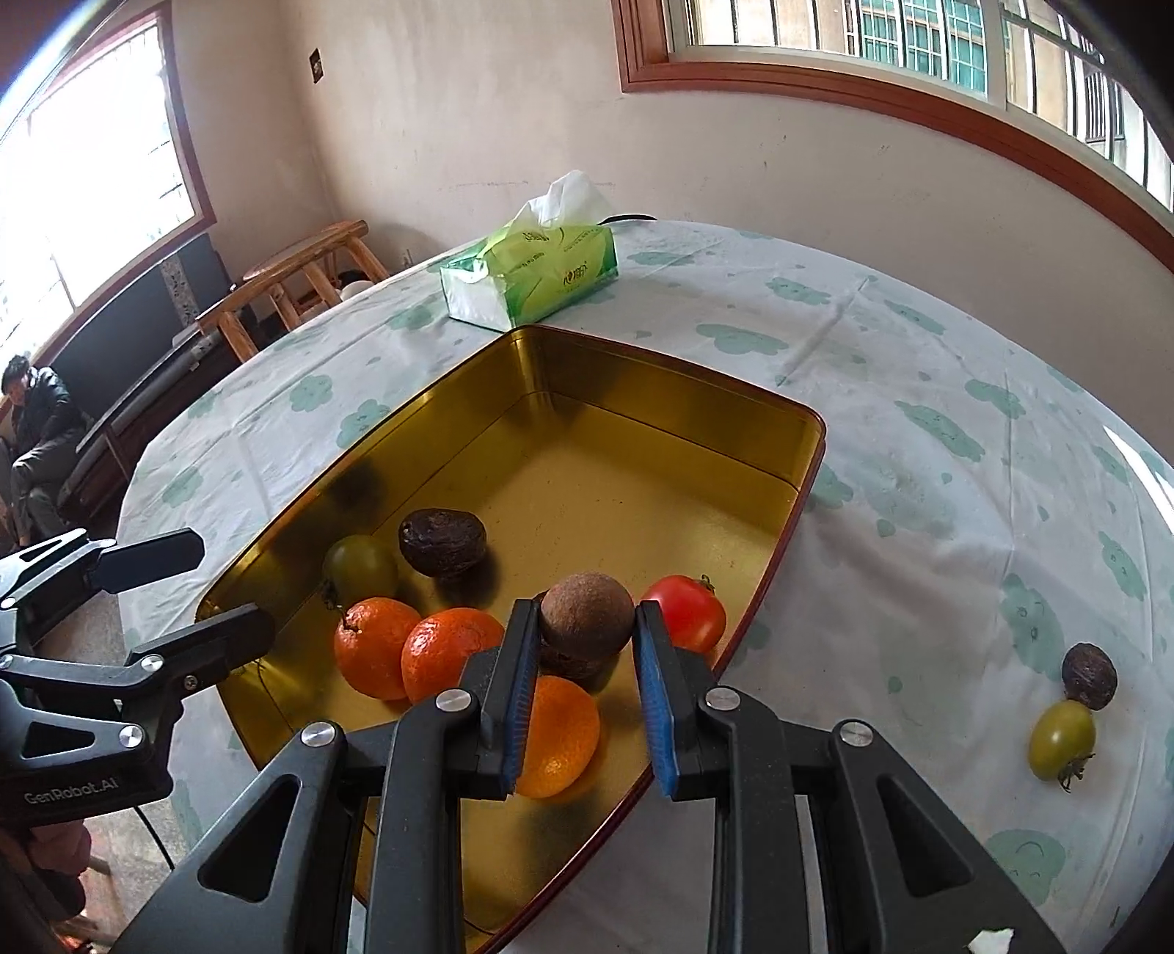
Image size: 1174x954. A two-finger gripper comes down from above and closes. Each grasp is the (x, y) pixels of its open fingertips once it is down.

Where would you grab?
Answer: [[398, 589], [508, 521]]

